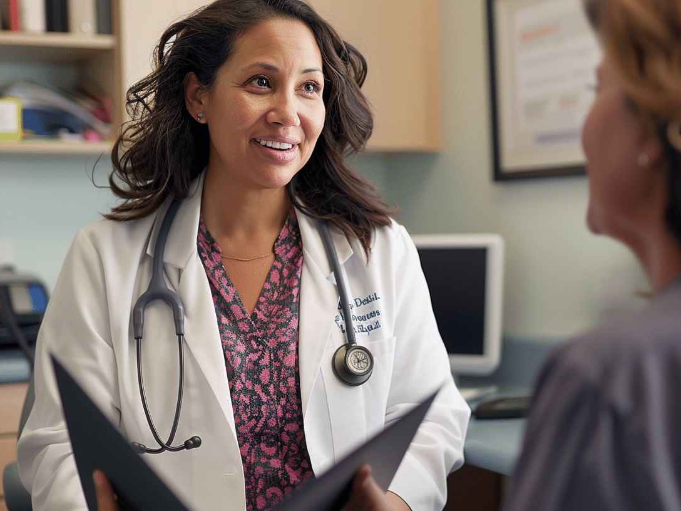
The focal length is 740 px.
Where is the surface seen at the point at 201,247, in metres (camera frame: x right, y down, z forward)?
(-0.25, -0.02, 1.34)

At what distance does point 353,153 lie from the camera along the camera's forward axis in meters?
1.53

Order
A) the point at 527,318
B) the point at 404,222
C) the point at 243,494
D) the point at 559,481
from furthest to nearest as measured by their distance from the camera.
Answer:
the point at 404,222, the point at 527,318, the point at 243,494, the point at 559,481

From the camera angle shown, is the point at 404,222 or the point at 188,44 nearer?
the point at 188,44

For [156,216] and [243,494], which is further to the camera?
[156,216]

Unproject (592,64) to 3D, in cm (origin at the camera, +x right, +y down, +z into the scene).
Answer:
(69, -52, 199)

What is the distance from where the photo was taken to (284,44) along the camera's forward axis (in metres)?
1.32

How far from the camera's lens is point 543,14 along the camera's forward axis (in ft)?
6.95

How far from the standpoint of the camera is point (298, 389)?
1231mm

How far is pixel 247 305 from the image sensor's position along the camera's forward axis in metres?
1.30

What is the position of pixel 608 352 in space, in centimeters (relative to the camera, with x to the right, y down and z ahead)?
(18, 6, 48)

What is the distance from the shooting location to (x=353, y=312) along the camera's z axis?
4.33 feet

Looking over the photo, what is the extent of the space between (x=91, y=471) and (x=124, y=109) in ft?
5.56

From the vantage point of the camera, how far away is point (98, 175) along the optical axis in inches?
106

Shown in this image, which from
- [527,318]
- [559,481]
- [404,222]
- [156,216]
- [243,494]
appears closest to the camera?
[559,481]

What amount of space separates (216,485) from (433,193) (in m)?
1.72

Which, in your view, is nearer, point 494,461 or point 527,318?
point 494,461

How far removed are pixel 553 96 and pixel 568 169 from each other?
0.74ft

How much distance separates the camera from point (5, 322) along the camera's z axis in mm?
2204

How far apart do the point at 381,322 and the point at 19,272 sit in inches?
66.2

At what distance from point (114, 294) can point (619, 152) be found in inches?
35.5

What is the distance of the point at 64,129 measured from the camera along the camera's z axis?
2457 millimetres

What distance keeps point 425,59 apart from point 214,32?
1.39m
